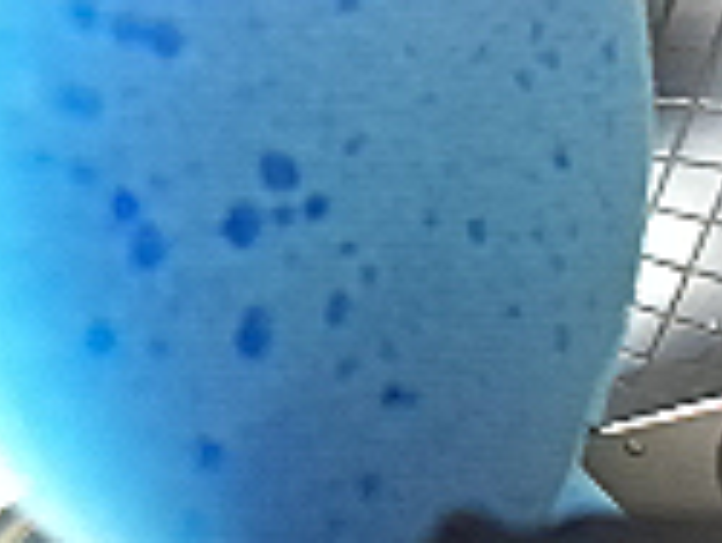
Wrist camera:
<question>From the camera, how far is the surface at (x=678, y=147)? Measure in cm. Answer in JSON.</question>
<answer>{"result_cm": 53.7}</answer>
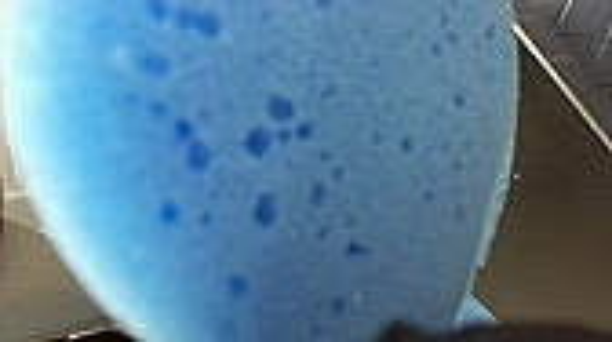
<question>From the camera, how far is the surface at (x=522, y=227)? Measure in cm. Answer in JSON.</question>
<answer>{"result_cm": 22.4}</answer>
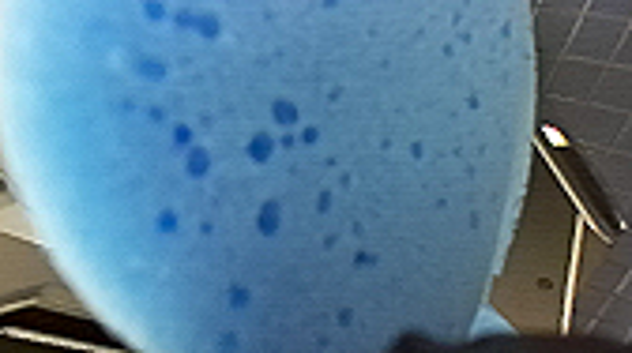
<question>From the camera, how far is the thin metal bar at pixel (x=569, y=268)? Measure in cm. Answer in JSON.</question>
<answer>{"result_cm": 23.8}</answer>
